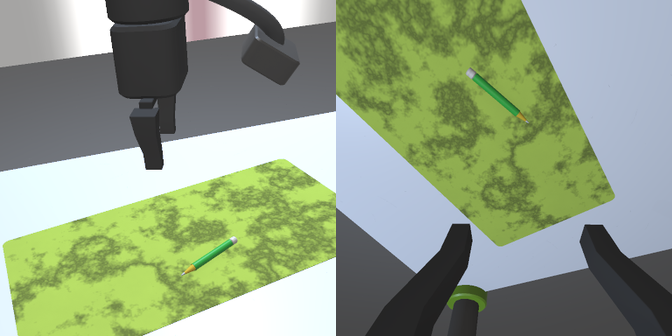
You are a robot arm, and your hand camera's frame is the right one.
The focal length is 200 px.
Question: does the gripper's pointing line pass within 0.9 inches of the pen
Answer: Nope

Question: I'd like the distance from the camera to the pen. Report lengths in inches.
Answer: 8.3 inches

